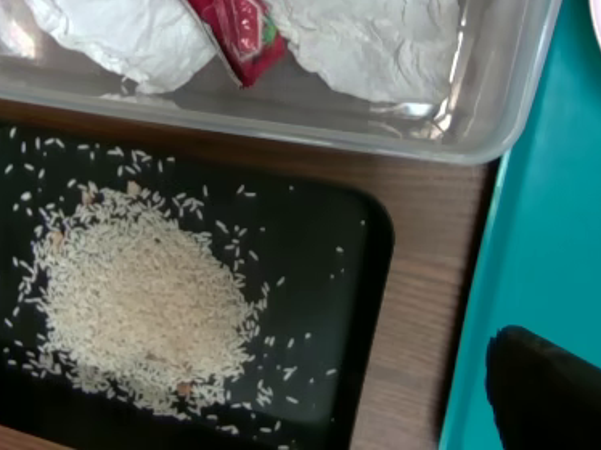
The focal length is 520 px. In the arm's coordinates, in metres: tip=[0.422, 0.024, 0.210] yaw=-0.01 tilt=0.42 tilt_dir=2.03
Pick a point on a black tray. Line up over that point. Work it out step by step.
Black tray: at (315, 217)
Going straight down, the gripper lands at: (311, 193)
Offset right in the image ≈ 0.002 m
Offset up in the image ≈ -0.015 m
Image right, in the arm's axes = (cos(yaw), sin(yaw)) = (cos(-0.01), sin(-0.01)) = (1.000, -0.010)
Image up, in the arm's axes = (-sin(yaw), cos(yaw)) = (0.010, 1.000)
Move = offset right × image right + offset up × image up = 0.002 × (1.000, -0.010) + (-0.015) × (0.010, 1.000) = (0.002, -0.015) m
Target = tip + move = (0.422, 0.024) + (0.002, -0.015) = (0.424, 0.009) m
Distance to move = √(0.002² + (-0.015)²) = 0.015 m
Lined up already (within 0.02 m)? 0.015 < 0.02, so yes
